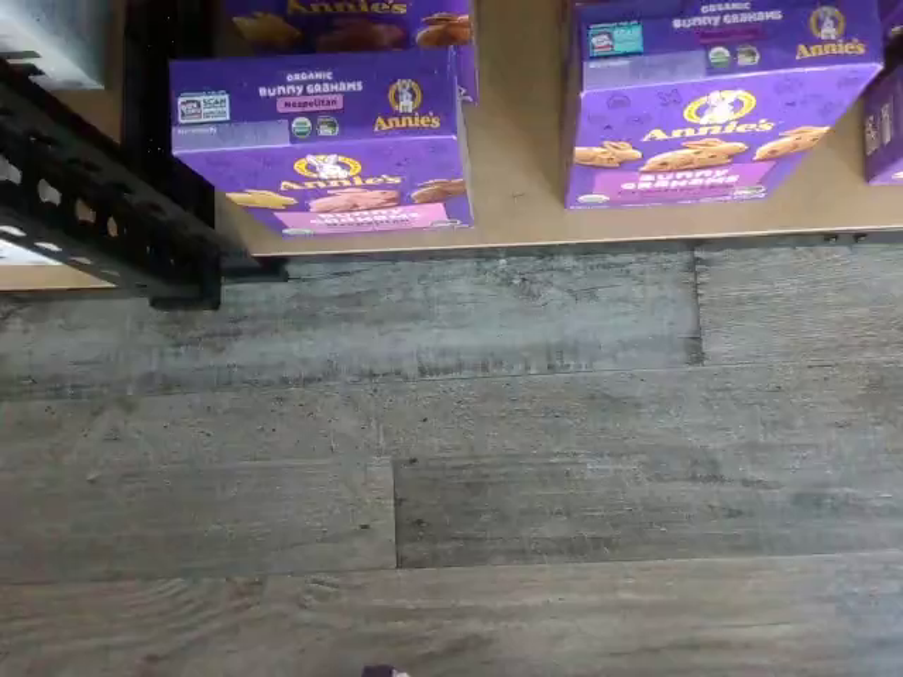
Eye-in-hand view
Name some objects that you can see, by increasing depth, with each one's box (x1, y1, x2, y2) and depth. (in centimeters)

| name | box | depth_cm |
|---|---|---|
| purple cracker box | [171, 49, 473, 237] | 40.5 |
| purple cracker box | [566, 0, 882, 209] | 41.4 |
| white box | [0, 240, 62, 267] | 57.4 |

